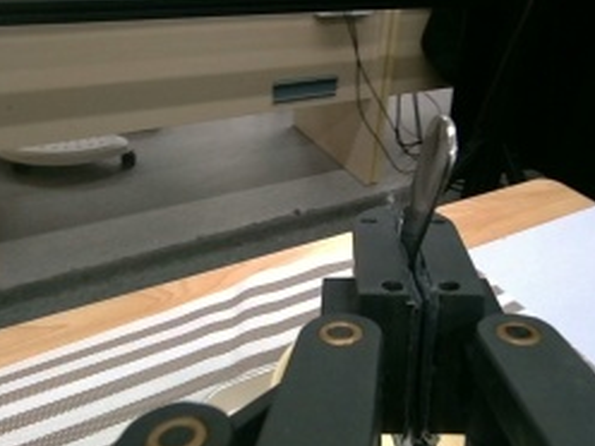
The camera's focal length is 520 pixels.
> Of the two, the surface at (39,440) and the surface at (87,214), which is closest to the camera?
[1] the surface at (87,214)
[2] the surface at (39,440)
2
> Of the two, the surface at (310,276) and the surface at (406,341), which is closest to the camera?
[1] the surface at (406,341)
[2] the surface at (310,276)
1
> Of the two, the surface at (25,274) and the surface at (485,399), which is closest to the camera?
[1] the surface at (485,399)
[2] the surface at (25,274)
1
